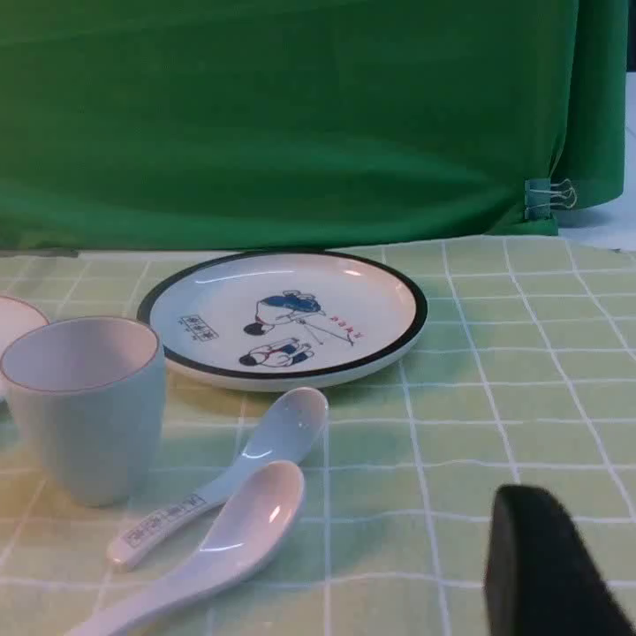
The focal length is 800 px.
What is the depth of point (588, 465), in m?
0.41
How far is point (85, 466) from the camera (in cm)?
36.5
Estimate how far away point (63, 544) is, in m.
0.37
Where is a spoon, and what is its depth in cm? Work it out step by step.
Pixel: (294, 420)
Edges: (127, 569), (326, 398)
Apparent size = √((326 - 127)² + (569 - 398)²) = 262 px
Physical size ≈ 12.9 cm
Distance = focal length × physical size / apparent size = 800 × 12.9 / 262 = 39.4 cm
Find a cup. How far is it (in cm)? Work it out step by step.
Pixel: (82, 365)
Edges: (72, 318), (112, 501)
Apparent size = √((112 - 72)² + (501 - 318)²) = 187 px
Physical size ≈ 9.2 cm
Distance = focal length × physical size / apparent size = 800 × 9.2 / 187 = 39.4 cm
